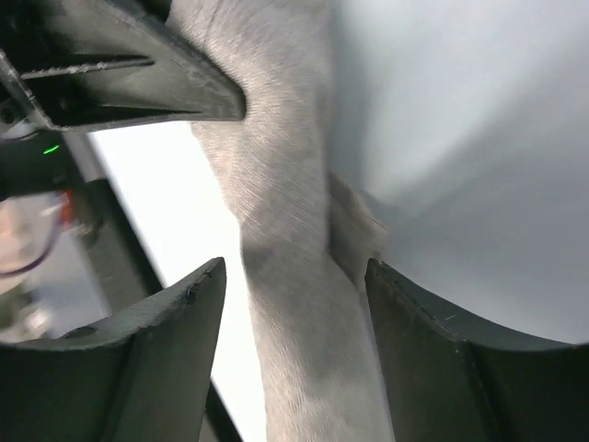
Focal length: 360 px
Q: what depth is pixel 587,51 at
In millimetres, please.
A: 100 mm
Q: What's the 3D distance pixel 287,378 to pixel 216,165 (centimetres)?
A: 9.8 cm
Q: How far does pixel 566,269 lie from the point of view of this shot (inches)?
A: 4.4 in
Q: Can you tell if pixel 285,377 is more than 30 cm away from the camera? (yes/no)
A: no
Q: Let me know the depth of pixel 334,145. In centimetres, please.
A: 16.4 cm
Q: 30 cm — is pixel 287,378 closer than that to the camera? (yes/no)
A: yes
